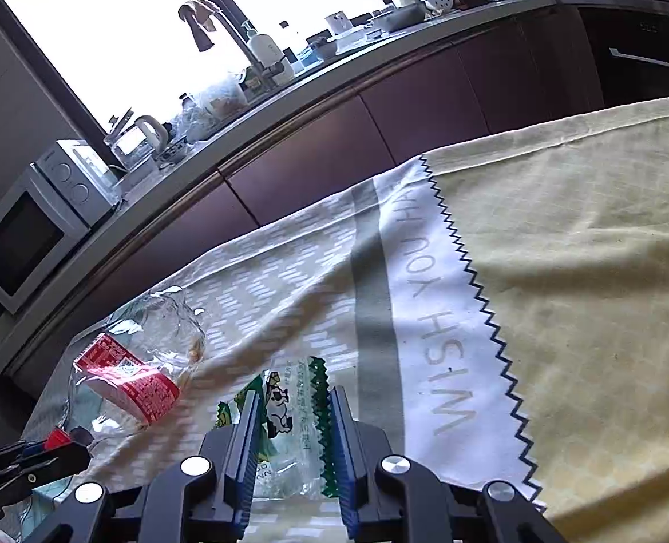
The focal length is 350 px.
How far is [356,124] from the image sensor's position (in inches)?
28.34

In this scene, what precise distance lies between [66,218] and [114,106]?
0.621m

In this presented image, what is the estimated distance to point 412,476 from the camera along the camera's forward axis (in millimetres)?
72

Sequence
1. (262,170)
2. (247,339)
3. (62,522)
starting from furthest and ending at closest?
(262,170) → (247,339) → (62,522)

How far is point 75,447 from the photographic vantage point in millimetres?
141

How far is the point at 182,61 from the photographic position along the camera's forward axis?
41.79 inches

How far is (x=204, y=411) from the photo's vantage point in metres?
0.206

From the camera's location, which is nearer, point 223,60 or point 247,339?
point 247,339

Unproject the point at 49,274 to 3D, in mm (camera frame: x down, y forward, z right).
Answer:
(-19, 704, -743)

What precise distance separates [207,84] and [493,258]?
1.124m

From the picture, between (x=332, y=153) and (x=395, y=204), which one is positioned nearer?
(x=395, y=204)

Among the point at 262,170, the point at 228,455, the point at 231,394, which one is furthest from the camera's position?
the point at 262,170

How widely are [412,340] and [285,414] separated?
0.085 metres

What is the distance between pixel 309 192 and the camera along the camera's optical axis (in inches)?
28.78

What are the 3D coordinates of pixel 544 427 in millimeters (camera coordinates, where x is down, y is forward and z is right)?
(57, 111, 85)

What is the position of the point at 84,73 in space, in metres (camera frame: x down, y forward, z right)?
(-0.790, 0.913, -0.883)

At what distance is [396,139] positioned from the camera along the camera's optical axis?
76.9 cm

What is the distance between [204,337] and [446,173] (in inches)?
9.50

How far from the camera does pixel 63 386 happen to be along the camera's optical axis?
1.153ft

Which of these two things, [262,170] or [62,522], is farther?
[262,170]

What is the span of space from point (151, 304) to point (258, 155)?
404 mm

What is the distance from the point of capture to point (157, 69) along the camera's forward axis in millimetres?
1032

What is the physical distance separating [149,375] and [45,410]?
333mm
